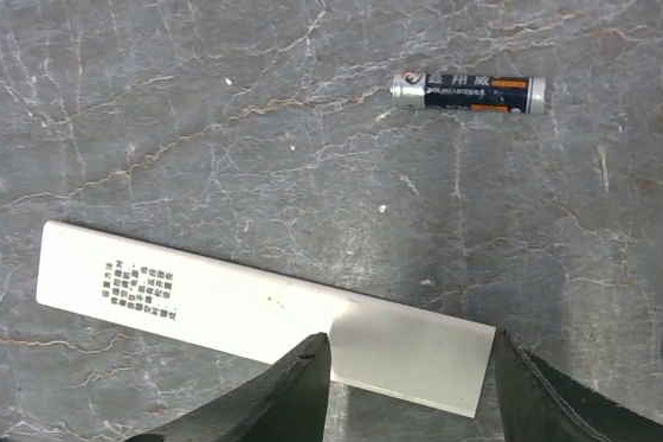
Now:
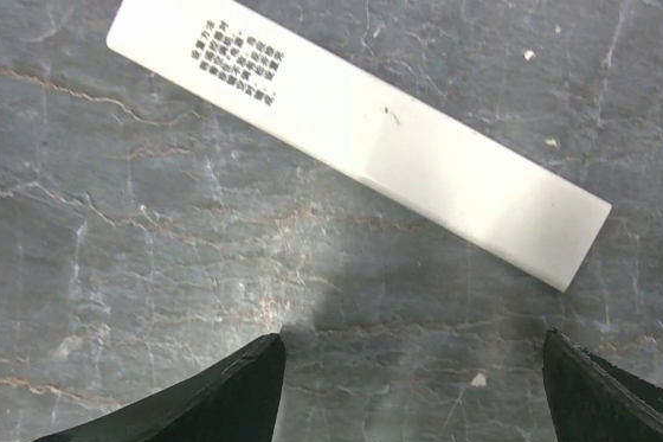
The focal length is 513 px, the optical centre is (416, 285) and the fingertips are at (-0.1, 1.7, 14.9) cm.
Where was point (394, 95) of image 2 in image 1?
[272, 284]
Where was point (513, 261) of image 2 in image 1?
[419, 401]
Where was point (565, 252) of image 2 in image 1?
[463, 384]
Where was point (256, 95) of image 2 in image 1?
[161, 313]
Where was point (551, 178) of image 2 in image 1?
[433, 318]
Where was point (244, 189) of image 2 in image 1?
[179, 388]
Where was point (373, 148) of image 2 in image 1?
[269, 334]
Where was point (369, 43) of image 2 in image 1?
[243, 238]
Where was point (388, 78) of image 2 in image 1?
[267, 265]
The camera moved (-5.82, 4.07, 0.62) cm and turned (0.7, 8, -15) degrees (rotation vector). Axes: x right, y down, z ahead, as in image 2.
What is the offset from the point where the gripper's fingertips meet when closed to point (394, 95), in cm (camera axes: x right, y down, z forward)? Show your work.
Same point in image 1: (272, 284)
Lens distortion: small
Corrected for the turn = (272, 284) rotated by (-0.7, -8, 15) degrees = (197, 242)
Parallax in x = 197 - 394 = -197 px
Pixels from centre = 197 - 416 = -219 px
Depth = (focal length * move right - pixels from centre * move ahead) / parallax = (513 * (-5.82) - (-219) * 0.62) / (-197) = (-2985.66 - (-135.78)) / (-197) = -2849.88 / (-197) = 14.5 cm
Right of the camera = (x - centre x) * depth / focal length = (394 - 416) * 14.5 / 513 = -0.6 cm
Down from the camera = (y - centre y) * depth / focal length = (95 - 285) * 14.5 / 513 = -5.4 cm
Offset = (right, down, depth) - fingertips = (-0.6, -5.4, 14.5) - (-0.1, 1.7, 14.9) = (-0.5, -7.1, -0.4) cm
Would closing now pinch that exact spot? no
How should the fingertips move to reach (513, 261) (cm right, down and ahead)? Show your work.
Same point in image 1: (419, 401)
Lens distortion: small
Corrected for the turn = (419, 401) rotated by (-0.7, -8, 15) degrees = (316, 396)
Parallax in x = 316 - 513 = -197 px
Pixels from centre = 316 - 416 = -100 px
Depth = (focal length * move right - pixels from centre * move ahead) / parallax = (513 * (-5.82) - (-100) * 0.62) / (-197) = (-2985.66 - (-62)) / (-197) = -2923.66 / (-197) = 14.8 cm
Right of the camera = (x - centre x) * depth / focal length = (513 - 416) * 14.8 / 513 = 2.8 cm
Down from the camera = (y - centre y) * depth / focal length = (261 - 285) * 14.8 / 513 = -0.7 cm
Offset = (right, down, depth) - fingertips = (2.8, -0.7, 14.8) - (-0.1, 1.7, 14.9) = (2.9, -2.4, -0.1) cm
Would closing now pinch that exact spot? no
